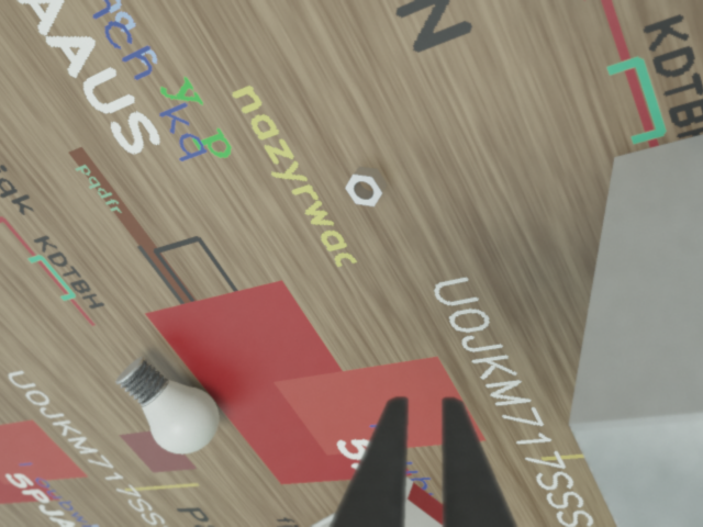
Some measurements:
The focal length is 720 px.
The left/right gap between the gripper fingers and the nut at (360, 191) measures 0.8 in to the left.
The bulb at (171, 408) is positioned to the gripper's left.
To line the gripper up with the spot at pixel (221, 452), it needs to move 3.6 in to the left.
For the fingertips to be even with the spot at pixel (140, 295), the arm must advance 5.1 in.
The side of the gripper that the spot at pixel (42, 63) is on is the left.
